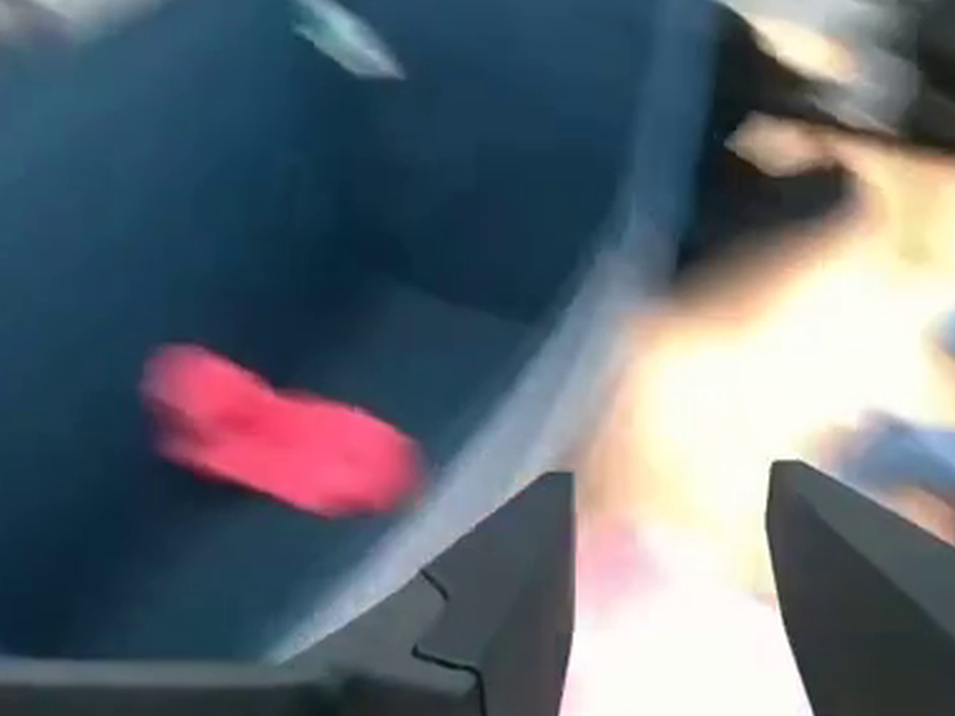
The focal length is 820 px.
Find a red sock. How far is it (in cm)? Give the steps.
Location: (282, 433)
Endpoints: (257, 492), (296, 391)
Span in pixels = √((296 − 257)² + (492 − 391)²) = 108 px
Physical span ≈ 6.5 cm
Distance from the camera = focal length × physical span ÷ span in pixels = 820 × 6.5 ÷ 108 = 49.4 cm
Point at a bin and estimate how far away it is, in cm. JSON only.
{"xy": [18, 363], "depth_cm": 37.0}
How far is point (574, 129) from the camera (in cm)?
46.0
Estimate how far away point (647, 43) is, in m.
0.41
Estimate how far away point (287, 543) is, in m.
0.47
